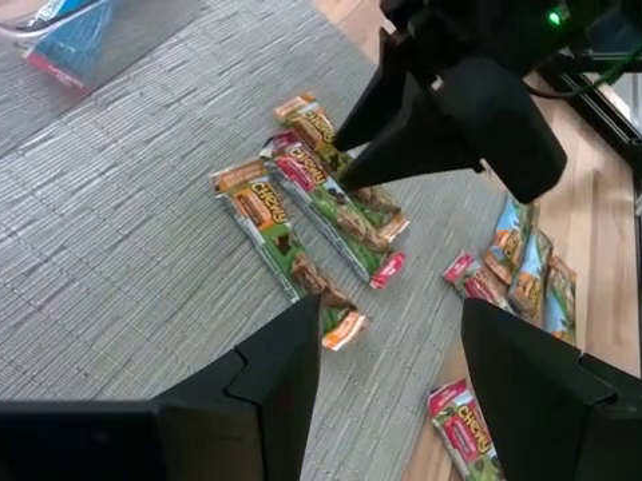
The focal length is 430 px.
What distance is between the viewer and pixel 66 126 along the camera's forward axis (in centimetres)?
27.1

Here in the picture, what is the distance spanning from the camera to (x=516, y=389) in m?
0.075

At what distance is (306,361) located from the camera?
8.6 centimetres

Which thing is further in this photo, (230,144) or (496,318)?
(230,144)

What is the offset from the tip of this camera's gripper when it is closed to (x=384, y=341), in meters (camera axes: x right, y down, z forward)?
(0.026, 0.054, 0.205)

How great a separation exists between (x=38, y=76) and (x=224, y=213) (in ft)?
0.437

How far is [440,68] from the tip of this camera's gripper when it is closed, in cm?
16.7

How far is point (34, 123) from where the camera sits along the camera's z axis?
10.34 inches

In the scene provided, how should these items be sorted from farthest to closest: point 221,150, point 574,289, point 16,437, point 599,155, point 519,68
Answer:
point 599,155
point 574,289
point 221,150
point 519,68
point 16,437

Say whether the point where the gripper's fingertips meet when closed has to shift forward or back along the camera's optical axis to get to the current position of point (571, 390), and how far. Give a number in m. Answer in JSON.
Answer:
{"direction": "back", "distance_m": 0.049}

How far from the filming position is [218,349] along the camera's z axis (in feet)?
0.850

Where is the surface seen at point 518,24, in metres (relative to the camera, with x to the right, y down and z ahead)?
(0.094, -0.103, 0.198)

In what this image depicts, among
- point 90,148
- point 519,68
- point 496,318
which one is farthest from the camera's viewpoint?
point 90,148

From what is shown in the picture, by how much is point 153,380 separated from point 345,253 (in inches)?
5.90

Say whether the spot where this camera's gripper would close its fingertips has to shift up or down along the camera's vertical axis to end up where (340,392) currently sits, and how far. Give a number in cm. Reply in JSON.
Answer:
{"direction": "down", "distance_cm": 7.9}

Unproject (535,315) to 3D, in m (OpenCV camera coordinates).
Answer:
(0.206, 0.072, 0.395)

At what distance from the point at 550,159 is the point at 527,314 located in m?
0.255

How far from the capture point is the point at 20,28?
0.925 feet

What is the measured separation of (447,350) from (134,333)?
8.82 inches

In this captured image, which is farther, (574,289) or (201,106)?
(574,289)

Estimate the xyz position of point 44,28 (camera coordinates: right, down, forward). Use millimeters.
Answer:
(-173, -133, 289)

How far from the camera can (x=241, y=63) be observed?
0.355m

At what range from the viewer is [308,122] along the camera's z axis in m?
0.345

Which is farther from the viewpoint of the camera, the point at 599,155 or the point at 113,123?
the point at 599,155

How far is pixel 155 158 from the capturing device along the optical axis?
289 millimetres

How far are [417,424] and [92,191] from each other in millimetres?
257

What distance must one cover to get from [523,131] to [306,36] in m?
0.296
